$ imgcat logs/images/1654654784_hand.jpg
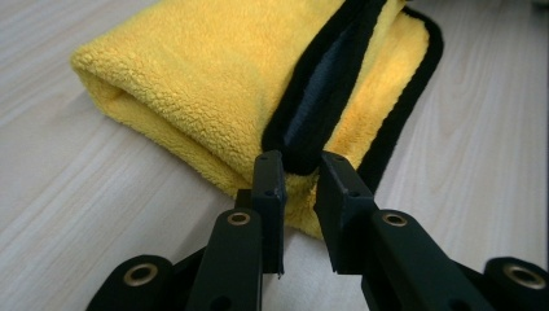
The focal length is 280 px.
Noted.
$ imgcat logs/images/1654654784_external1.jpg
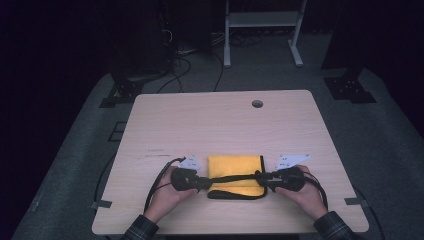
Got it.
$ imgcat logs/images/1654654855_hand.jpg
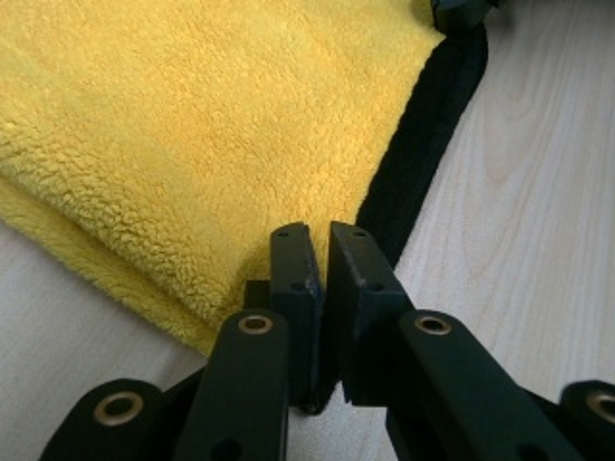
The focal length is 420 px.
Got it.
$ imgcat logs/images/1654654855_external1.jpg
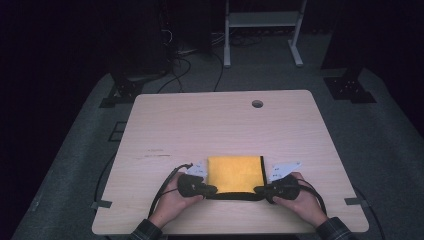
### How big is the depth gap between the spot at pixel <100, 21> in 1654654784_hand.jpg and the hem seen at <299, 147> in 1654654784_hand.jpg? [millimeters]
61

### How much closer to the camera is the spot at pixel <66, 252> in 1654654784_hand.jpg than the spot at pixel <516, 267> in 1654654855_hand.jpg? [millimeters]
39

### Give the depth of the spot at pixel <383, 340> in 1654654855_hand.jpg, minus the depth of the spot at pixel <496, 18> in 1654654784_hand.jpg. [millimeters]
-174

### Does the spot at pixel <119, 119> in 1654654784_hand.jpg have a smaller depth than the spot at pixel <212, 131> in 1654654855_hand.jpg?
Nope.

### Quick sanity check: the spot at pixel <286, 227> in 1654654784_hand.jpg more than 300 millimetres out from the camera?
Nope.

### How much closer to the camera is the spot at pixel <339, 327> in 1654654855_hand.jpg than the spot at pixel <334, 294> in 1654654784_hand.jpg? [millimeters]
37

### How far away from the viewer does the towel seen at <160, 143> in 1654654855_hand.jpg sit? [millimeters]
100

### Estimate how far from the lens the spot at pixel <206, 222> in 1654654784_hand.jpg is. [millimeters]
125

